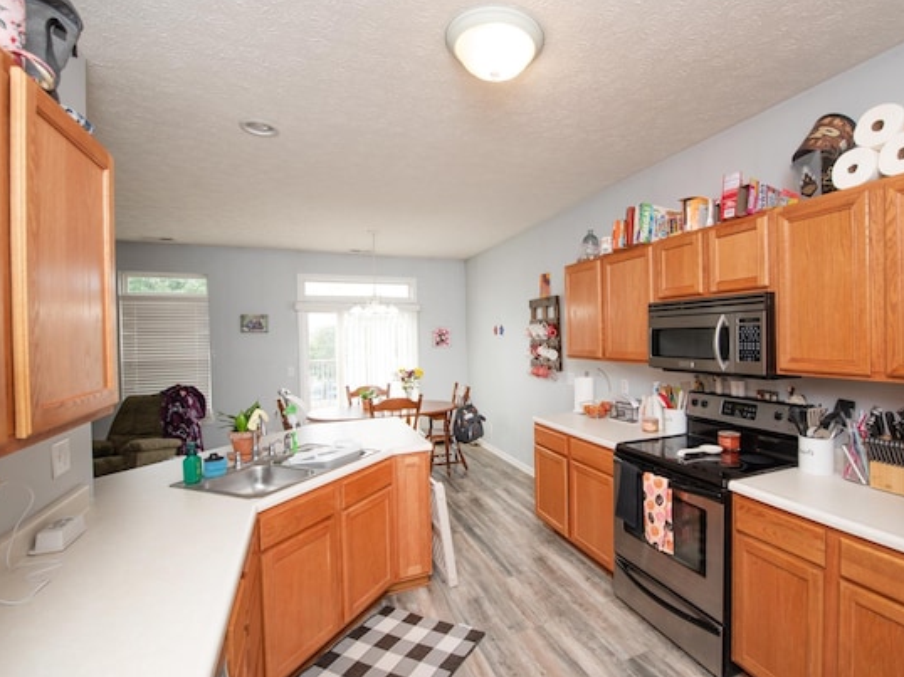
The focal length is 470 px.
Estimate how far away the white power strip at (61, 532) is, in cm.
146.0
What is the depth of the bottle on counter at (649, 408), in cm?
299.0
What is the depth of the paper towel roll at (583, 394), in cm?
372.5
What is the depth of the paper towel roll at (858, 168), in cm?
182.5
